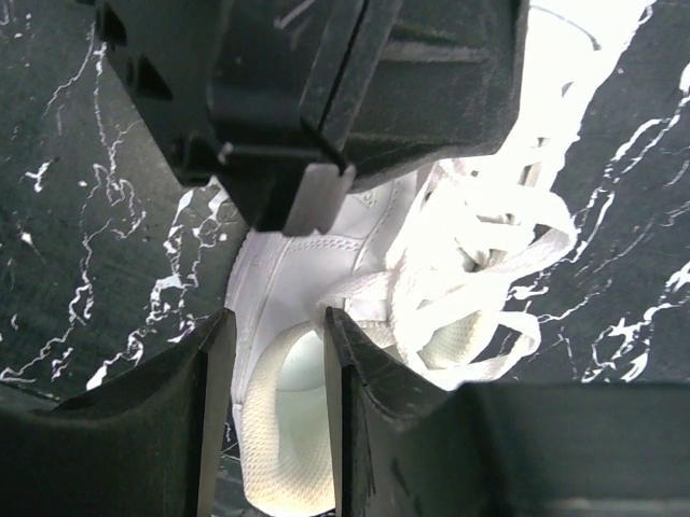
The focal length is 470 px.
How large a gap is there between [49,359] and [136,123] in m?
0.150

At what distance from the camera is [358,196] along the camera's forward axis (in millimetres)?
157

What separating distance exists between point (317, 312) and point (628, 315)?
24.3cm

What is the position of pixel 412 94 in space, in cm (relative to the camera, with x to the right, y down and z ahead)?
(1.3, -3.2, 9.4)

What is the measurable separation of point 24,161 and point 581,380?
0.361 metres

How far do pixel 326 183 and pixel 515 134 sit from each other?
12.1 centimetres

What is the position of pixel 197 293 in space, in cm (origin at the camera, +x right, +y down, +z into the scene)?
(-8.2, 1.9, 25.2)

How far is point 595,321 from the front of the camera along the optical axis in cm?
31.1

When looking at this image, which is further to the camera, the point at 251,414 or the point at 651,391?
the point at 251,414

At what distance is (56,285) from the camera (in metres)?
0.235

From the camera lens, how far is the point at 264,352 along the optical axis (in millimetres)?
174

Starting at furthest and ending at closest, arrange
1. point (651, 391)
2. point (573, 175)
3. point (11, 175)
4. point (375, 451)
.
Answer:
point (573, 175), point (11, 175), point (375, 451), point (651, 391)

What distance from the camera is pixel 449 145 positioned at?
111mm

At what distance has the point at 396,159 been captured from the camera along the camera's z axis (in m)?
0.095

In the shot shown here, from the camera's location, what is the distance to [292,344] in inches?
6.75

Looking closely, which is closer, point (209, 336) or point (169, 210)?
point (209, 336)

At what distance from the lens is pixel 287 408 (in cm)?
19.6

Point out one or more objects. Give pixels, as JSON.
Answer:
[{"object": "loose laces", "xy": [481, 238]}]
